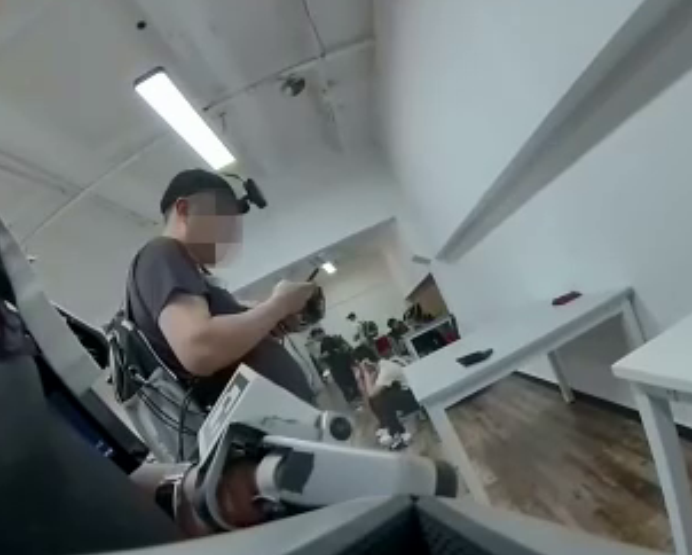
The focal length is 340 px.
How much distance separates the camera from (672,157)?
28.42 inches

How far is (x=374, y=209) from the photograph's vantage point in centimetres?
387.2

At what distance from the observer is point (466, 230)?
2.581 metres

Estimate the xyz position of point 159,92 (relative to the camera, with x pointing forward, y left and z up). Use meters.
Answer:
(1.930, 1.134, 1.106)

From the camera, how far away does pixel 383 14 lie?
6.814ft

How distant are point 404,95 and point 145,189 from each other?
2.680 metres

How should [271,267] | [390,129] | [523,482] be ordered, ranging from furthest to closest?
[271,267] > [390,129] > [523,482]

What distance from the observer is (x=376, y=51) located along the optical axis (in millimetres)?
2555

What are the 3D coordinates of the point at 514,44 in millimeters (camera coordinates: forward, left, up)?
(1050, -559, 865)

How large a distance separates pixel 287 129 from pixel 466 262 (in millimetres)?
2161

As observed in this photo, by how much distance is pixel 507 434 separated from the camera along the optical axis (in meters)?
1.933

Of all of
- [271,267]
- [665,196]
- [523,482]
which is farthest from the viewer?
[271,267]

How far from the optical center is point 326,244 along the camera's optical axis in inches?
153.32

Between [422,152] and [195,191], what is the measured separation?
6.692ft

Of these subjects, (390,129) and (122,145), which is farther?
(390,129)

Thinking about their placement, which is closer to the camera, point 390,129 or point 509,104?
point 509,104

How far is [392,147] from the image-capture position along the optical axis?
11.115 feet

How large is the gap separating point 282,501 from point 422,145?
2.686 m

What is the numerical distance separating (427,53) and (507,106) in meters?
0.770

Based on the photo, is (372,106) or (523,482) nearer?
(523,482)

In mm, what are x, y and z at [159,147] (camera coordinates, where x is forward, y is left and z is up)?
(2946, 1662, 1156)

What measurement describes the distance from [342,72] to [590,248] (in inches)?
95.46

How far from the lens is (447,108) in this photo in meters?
1.840
